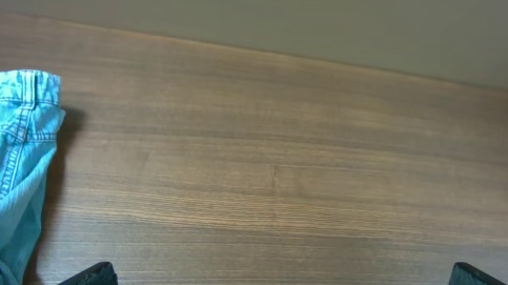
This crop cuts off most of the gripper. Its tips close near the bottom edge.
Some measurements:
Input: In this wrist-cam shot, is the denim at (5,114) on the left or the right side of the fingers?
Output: left
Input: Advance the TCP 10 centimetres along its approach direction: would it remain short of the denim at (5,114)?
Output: yes
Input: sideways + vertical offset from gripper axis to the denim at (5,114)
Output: 30.2 centimetres to the left, then 4.4 centimetres down
